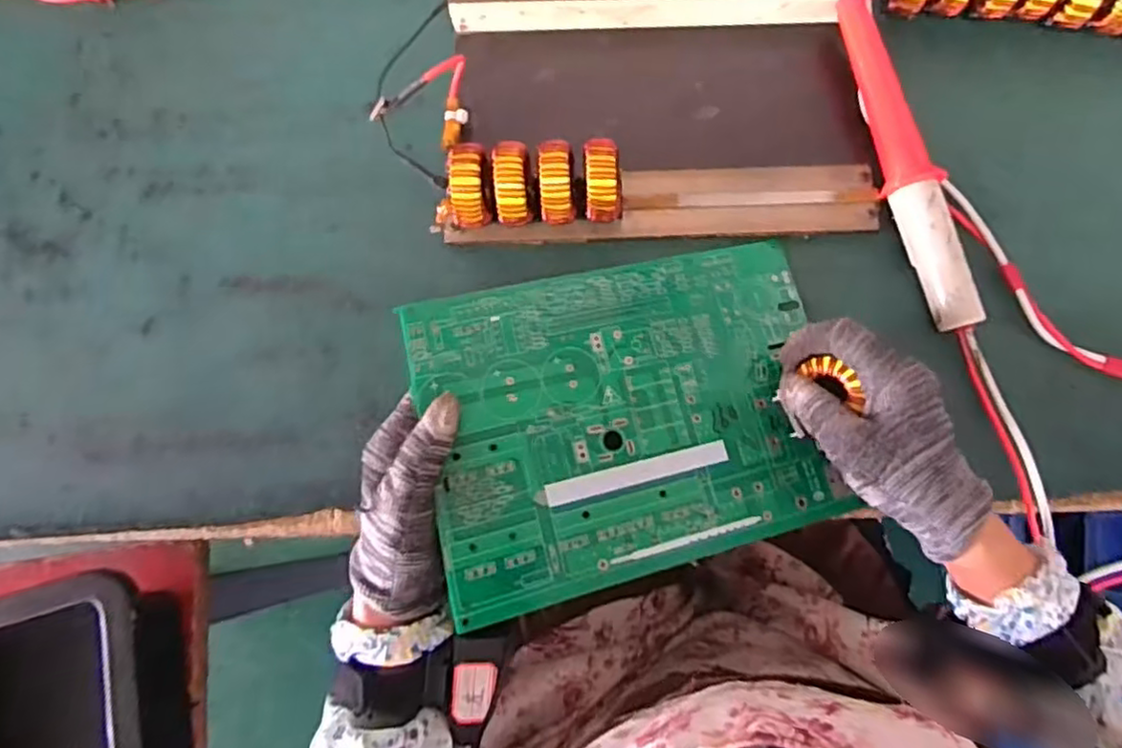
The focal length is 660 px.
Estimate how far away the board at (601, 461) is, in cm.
40.0
